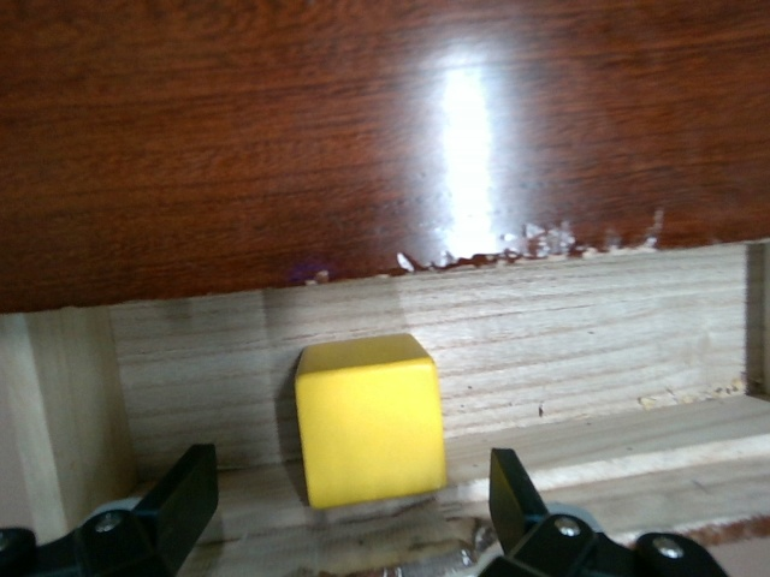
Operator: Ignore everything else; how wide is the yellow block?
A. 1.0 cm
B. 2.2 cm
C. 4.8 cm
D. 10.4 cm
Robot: C
